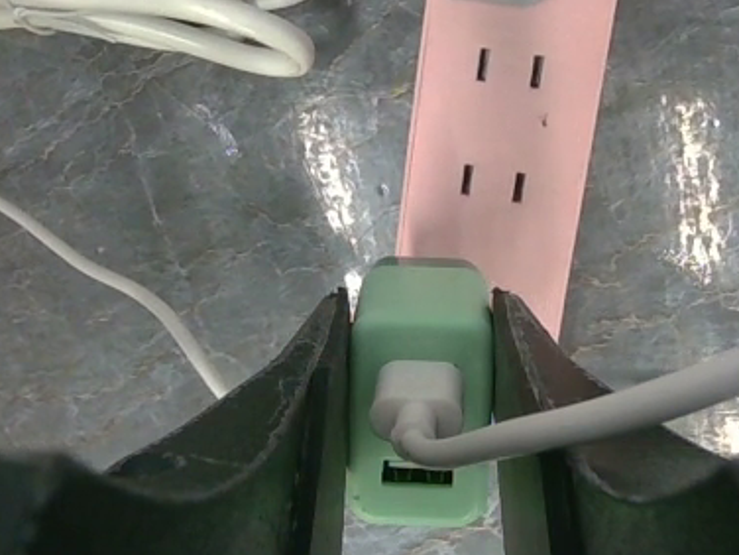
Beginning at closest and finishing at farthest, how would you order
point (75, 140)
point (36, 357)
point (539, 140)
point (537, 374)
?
point (537, 374) < point (539, 140) < point (75, 140) < point (36, 357)

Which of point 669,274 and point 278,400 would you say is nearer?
point 278,400

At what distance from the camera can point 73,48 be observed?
230 mm

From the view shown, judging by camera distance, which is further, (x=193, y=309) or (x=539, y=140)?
(x=193, y=309)

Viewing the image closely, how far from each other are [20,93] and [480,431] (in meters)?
0.206

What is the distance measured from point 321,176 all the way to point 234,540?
19.3 cm

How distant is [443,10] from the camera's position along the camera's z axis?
175 mm

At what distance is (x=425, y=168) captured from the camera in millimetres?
187

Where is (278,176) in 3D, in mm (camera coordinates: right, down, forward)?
(-26, -30, 226)

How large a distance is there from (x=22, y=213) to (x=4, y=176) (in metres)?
0.013

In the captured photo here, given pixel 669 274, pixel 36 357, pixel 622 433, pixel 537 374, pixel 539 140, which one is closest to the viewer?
pixel 622 433

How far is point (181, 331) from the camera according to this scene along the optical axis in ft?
0.812

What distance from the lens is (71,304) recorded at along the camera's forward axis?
254 mm

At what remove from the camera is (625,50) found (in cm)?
19.3

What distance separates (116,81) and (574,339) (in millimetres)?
154

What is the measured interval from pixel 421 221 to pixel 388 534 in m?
0.124

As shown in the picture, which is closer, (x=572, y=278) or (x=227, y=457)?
(x=227, y=457)

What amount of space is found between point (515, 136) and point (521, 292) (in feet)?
0.127

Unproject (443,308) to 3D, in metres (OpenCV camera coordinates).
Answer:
(0.013, 0.005, 0.131)

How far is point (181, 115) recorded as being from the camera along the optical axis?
0.227 m

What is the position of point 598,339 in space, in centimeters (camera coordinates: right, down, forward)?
(6.5, 1.8, 21.7)

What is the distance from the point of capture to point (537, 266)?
187 millimetres

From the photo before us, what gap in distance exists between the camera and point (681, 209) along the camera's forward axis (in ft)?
0.661
